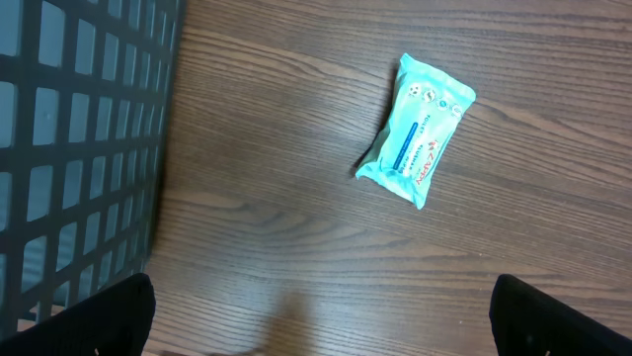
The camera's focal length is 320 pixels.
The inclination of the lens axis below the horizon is 81 deg.
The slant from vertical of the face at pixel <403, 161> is 83 deg.
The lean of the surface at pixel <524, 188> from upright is 90 deg.
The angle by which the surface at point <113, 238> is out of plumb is 8 deg.
